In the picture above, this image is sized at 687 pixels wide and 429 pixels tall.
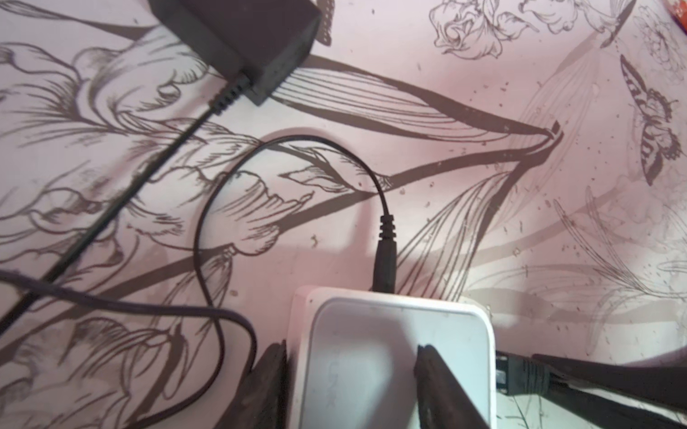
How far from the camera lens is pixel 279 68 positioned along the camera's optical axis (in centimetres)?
10.8

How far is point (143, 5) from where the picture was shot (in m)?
0.110

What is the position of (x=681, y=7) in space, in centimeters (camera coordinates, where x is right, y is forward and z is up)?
(29.8, 24.8, 17.0)

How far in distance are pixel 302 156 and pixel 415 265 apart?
6.3cm

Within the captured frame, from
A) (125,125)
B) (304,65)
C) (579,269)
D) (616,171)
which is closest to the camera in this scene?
(125,125)

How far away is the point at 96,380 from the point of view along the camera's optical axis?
3.62 inches

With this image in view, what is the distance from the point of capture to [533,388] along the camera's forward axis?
12.2cm

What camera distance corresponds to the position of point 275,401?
0.082 metres

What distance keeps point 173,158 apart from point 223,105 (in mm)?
25

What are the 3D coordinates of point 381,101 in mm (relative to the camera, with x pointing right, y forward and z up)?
(17, 137, 49)

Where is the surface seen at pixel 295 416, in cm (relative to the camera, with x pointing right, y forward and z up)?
(-1.2, 8.0, -4.7)

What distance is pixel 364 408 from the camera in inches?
3.34

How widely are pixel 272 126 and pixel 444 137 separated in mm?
81

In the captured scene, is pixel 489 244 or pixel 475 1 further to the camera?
pixel 475 1

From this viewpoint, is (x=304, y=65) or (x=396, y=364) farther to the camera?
(x=304, y=65)

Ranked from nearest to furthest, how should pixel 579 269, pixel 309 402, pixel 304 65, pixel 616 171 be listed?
pixel 309 402
pixel 304 65
pixel 579 269
pixel 616 171

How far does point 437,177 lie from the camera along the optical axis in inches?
5.52

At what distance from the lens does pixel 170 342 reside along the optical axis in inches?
3.88

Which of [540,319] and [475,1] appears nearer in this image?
[540,319]

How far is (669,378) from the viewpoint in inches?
3.86

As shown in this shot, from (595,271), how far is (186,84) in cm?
21.4

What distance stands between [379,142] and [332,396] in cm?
9.1
